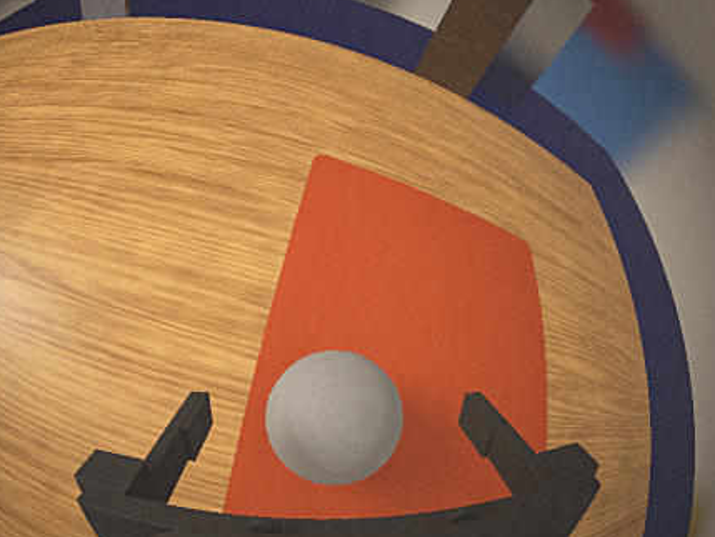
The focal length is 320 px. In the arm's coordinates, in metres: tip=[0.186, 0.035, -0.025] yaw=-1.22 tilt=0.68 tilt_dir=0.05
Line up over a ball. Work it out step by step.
Ball: pixel (334, 417)
Where the gripper would land if lowered vertically: (324, 416)
Gap right in the picture ≈ 0.004 m
Gap up in the picture ≈ 0.000 m
Picture right, in the arm's axes = (cos(yaw), sin(yaw)) = (cos(-1.22), sin(-1.22)) = (0.344, -0.939)
Picture up, in the arm's axes = (-sin(yaw), cos(yaw)) = (0.939, 0.344)
Move = gap right * picture right + gap up * picture up = 0.004 * (0.344, -0.939) + 0.000 * (0.939, 0.344) = (0.001, -0.004) m
Target = tip + move = (0.186, 0.035) + (0.001, -0.004) = (0.187, 0.031) m
Distance to move = sqrt(0.001^2 + (-0.004)^2) = 0.004 m
Lined up before moving (within 0.02 m)? 0.004 < 0.02, so yes
